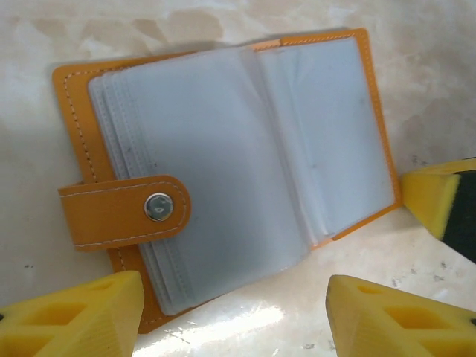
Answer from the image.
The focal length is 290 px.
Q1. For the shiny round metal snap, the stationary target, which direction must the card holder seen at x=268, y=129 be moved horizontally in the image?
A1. Left.

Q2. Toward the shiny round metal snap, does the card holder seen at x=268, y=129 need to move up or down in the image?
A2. Down.

